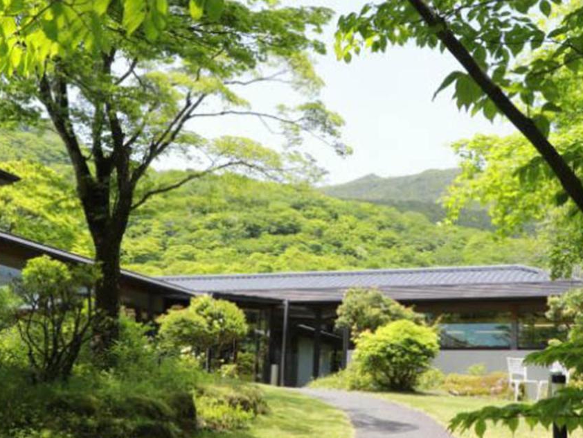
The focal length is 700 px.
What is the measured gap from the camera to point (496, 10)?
3.05 m

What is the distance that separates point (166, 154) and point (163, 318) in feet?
16.7

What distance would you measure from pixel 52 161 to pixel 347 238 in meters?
16.4

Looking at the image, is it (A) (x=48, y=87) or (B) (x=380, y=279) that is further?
(B) (x=380, y=279)

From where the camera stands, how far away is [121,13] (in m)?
6.97

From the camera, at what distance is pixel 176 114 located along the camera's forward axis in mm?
12569

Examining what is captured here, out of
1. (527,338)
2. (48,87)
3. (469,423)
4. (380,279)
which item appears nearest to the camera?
(469,423)

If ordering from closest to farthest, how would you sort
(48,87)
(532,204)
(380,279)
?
(532,204) < (48,87) < (380,279)

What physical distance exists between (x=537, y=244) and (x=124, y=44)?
31.0 feet

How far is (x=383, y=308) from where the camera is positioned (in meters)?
20.6

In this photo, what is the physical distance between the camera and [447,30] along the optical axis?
6.90 feet

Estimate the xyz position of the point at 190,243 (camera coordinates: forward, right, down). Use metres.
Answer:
(37.37, -5.39, 1.32)

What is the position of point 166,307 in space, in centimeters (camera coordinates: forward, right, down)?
(2391, -428, 302)

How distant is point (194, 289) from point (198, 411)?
19.1 meters

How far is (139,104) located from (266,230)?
28.3 metres

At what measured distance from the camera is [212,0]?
2113 millimetres

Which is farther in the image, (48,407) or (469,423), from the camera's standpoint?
(48,407)

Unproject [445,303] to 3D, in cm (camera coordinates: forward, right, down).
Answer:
(2311, 511, 282)

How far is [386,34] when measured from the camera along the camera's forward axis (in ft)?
11.7

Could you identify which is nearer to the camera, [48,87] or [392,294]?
[48,87]

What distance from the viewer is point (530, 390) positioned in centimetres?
1729

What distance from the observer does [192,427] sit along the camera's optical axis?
918 cm

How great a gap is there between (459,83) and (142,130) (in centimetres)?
1061
